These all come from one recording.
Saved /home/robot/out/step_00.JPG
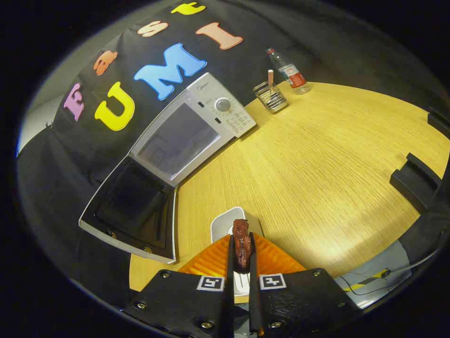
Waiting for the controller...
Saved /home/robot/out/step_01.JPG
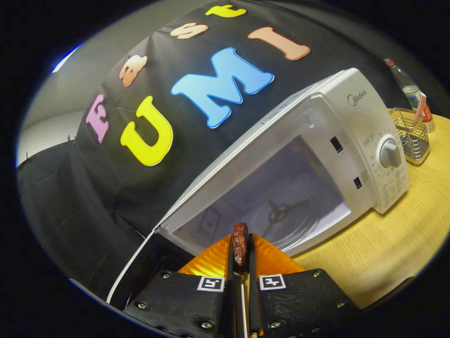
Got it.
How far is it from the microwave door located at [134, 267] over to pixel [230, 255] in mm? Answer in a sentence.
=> The actual distance between the microwave door located at [134, 267] and pixel [230, 255] is close to 142 mm.
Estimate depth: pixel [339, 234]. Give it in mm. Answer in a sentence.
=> The camera's distance to pixel [339, 234] comes out to 187 mm.
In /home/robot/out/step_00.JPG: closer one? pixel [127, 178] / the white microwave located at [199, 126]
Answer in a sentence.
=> Of the white microwave located at [199, 126] and pixel [127, 178], the one nearer the lens is pixel [127, 178].
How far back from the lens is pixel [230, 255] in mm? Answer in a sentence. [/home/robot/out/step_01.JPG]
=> Pixel [230, 255] has a depth from the camera of 94 mm.
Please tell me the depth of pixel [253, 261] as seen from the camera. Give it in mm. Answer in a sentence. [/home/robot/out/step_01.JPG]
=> Pixel [253, 261] lies at roughly 82 mm from the camera.
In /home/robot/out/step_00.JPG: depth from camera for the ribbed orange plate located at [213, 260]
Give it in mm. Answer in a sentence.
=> The ribbed orange plate located at [213, 260] is at a depth of 90 mm.
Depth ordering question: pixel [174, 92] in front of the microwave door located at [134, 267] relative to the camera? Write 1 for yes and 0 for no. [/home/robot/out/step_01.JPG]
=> 0
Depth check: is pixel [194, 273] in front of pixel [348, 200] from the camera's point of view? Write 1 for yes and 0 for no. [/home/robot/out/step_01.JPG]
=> 1
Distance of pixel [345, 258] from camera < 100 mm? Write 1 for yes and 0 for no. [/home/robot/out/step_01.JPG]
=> 0
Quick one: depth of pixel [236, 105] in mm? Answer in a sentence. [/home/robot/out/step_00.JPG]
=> The scene depth at pixel [236, 105] is 387 mm.
